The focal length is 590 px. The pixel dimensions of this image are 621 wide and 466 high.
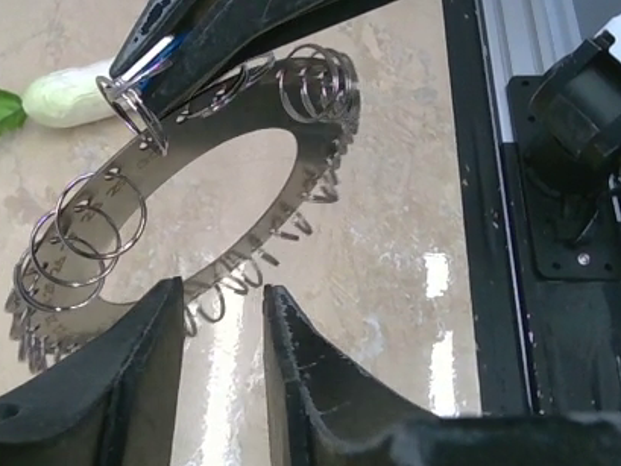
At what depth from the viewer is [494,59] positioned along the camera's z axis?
0.590 meters

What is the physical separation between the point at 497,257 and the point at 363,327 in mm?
129

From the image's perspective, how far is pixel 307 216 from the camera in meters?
0.521

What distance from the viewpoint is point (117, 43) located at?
23.52 inches

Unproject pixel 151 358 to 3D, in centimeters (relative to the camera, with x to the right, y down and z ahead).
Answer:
(-2.5, 2.0, 9.3)

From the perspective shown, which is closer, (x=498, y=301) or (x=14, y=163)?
(x=498, y=301)

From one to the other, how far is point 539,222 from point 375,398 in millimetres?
467

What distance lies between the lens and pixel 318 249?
51.0cm

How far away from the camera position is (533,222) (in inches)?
20.10

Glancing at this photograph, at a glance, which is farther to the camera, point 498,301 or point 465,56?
point 465,56

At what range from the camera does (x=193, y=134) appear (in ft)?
0.472

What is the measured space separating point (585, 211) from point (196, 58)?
46.0 centimetres

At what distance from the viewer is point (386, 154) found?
0.548m

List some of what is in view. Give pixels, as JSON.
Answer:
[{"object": "wide grey coiled metal keyring", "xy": [85, 245]}]

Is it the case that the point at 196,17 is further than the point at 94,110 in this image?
No

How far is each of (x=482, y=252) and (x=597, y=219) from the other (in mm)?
96

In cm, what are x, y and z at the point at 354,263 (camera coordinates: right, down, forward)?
(3.6, 2.5, 50.6)

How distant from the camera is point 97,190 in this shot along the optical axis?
0.494ft
